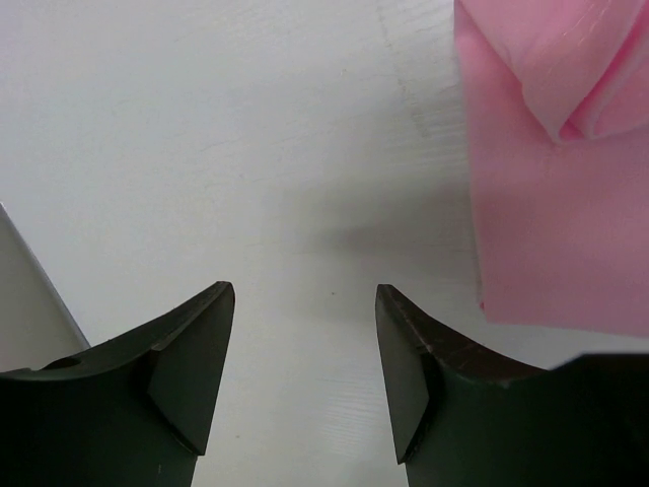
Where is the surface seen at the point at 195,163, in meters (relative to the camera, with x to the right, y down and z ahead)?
(-0.072, -0.049, 0.234)

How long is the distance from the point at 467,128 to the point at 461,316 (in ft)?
0.32

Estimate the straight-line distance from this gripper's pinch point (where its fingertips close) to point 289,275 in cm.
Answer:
9.6

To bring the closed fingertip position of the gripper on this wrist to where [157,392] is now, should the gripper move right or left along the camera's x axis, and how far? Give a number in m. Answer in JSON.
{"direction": "left", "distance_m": 0.028}

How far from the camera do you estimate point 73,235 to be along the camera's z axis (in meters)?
0.33

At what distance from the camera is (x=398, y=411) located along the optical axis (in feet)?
0.35

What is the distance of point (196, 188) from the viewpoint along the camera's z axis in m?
0.24

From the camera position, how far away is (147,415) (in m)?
0.08

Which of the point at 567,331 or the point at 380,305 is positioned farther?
the point at 567,331

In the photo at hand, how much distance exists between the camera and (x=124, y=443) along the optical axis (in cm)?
7.0

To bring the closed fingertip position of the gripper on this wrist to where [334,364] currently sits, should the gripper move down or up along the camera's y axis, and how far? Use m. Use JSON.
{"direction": "down", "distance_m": 0.062}

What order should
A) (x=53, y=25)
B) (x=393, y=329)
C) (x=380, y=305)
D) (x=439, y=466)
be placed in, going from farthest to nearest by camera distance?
(x=53, y=25), (x=380, y=305), (x=393, y=329), (x=439, y=466)

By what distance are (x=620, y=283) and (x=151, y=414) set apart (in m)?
0.18

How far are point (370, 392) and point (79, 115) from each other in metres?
0.26

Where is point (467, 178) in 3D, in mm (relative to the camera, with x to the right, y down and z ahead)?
(66, -30, 172)

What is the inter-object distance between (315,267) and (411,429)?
14.6 centimetres

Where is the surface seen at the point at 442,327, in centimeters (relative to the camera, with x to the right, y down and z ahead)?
(3.2, 2.0, 10.0)

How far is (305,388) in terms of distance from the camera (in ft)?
0.96

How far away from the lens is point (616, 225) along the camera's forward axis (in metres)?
0.16

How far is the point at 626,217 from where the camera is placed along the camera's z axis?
153 mm

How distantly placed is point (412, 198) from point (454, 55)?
6.3 centimetres

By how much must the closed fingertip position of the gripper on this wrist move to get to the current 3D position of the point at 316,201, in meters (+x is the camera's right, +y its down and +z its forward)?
(0.005, -0.041, 0.061)

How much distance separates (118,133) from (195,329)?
0.634 ft

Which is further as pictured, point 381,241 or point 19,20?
point 19,20

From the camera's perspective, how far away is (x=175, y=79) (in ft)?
0.69

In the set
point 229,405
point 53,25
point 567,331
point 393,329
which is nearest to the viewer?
point 393,329

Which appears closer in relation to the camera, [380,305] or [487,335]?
[380,305]
